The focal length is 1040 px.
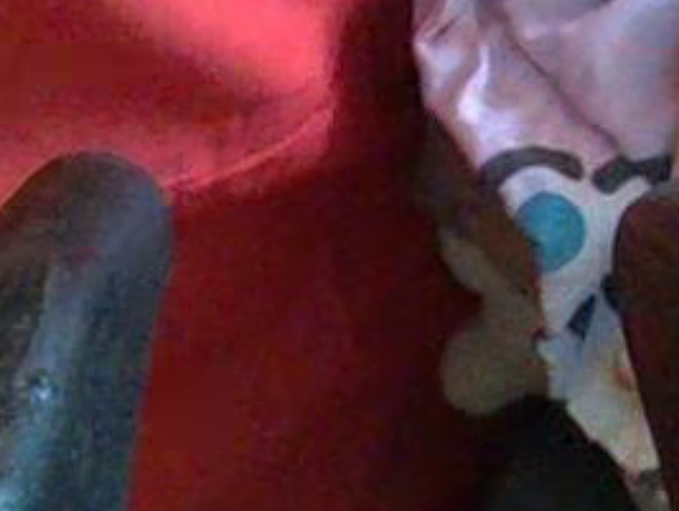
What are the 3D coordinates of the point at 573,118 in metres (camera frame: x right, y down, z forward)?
(0.079, -0.046, 0.343)

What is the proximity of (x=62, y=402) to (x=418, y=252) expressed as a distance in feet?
1.358

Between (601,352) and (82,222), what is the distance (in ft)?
1.054

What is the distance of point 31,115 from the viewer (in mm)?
224

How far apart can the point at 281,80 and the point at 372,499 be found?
319 mm

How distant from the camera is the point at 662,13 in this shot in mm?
336

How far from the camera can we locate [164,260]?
0.326 ft

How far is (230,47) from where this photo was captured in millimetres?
262

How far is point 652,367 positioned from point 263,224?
263 millimetres

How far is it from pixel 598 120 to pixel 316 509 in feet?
0.896

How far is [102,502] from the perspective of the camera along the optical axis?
77mm

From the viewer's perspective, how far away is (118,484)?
0.082 metres

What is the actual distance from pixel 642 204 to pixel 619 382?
29.4 centimetres

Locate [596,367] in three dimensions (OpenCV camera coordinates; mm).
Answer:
(96, 41, 387)

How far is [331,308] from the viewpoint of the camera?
44.2cm

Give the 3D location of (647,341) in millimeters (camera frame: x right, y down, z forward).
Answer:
(30, 8, 101)

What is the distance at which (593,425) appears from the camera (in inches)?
15.48

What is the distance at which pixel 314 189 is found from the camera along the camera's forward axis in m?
0.370
